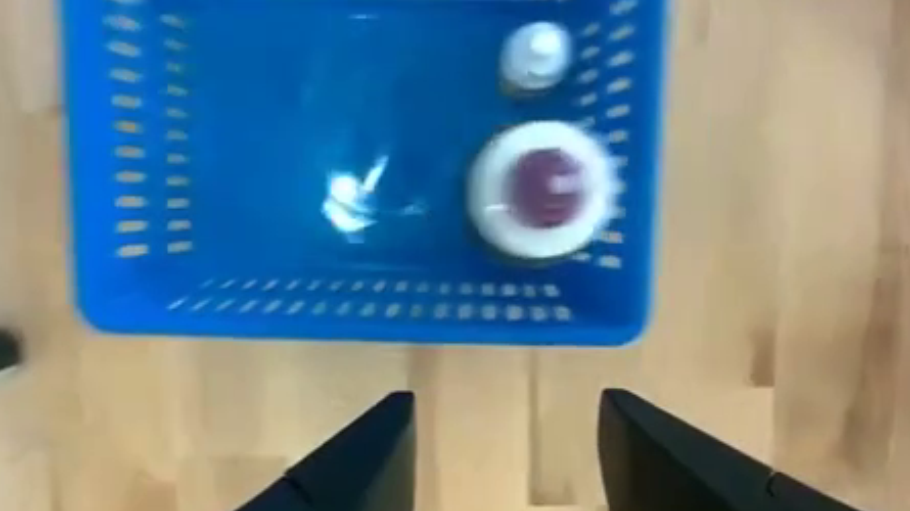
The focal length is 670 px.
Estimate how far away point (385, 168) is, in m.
0.23
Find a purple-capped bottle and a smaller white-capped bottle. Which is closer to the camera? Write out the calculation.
Purple-capped bottle: pixel (538, 187), depth: about 12.6 cm
Smaller white-capped bottle: pixel (536, 56), depth: about 17.6 cm
Depths: 12.6 < 17.6
Closer: purple-capped bottle
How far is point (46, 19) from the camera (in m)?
0.22
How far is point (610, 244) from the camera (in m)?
0.18
